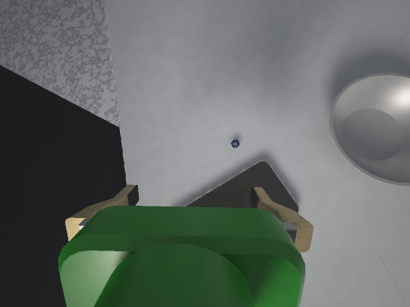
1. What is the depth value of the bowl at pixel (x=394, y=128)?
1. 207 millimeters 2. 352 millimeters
1
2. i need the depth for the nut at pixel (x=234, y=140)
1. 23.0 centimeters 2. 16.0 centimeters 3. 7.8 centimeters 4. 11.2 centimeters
1
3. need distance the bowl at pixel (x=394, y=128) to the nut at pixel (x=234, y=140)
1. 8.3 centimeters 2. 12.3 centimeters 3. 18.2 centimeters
3
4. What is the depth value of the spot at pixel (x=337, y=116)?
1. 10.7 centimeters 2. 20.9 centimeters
2
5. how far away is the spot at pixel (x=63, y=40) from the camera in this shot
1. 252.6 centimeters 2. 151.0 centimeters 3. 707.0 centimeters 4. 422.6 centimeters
2
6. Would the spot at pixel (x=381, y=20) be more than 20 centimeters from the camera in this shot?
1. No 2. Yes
2
